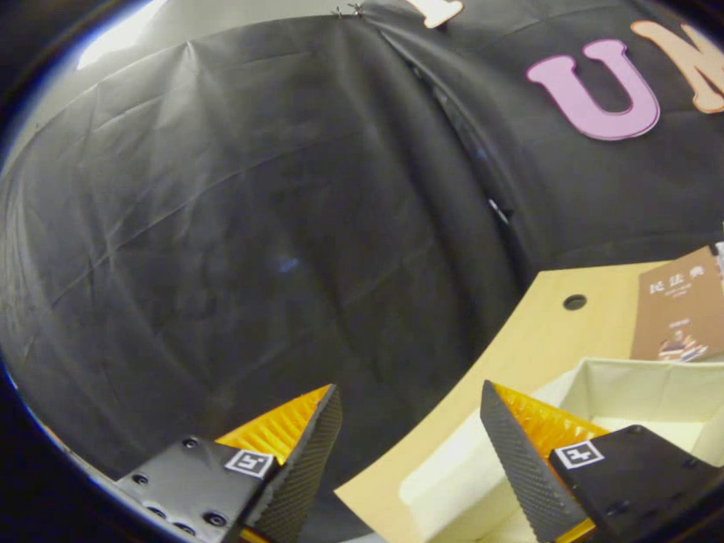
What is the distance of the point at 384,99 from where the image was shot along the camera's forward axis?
2.232 feet

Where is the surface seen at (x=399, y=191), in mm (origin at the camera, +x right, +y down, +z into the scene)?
(88, -227, 679)

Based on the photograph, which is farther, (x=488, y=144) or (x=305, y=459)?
(x=488, y=144)

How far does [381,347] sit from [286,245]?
333mm

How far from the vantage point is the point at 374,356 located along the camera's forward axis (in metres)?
0.633

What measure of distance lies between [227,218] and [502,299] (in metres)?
0.751

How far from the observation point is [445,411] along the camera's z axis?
1.531ft

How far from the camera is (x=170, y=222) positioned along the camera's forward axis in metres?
0.469

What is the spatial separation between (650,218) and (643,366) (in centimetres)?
59.7

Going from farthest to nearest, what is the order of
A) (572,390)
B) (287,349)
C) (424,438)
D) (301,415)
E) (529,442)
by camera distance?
(287,349) → (424,438) → (572,390) → (301,415) → (529,442)

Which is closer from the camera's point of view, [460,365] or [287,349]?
[287,349]

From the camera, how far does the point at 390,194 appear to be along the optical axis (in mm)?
670

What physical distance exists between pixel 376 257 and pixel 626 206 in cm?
66.3

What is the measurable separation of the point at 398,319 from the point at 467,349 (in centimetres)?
25.1

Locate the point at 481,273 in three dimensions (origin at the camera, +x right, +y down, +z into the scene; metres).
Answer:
(0.335, 0.006, 0.756)

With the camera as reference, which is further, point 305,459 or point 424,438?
point 424,438

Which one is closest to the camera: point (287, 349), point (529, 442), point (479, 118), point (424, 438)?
point (529, 442)

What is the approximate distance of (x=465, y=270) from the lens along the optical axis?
76.3cm

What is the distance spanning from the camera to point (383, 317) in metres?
0.651

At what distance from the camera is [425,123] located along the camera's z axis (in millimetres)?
700

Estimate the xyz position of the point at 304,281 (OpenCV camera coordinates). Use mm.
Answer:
(-119, 23, 580)

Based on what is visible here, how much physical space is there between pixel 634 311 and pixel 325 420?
55.5cm

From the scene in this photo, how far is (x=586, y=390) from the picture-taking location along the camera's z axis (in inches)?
8.22
